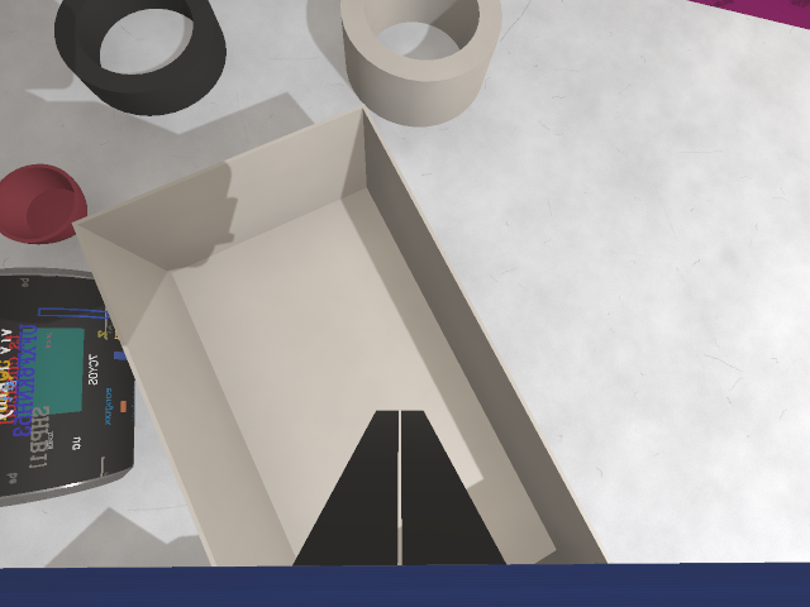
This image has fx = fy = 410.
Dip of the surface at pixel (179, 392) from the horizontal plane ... 90°
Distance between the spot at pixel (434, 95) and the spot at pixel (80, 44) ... 24.0 centimeters
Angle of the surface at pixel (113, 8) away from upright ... 0°
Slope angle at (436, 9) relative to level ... 90°
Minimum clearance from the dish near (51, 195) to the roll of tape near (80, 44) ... 5.9 centimeters
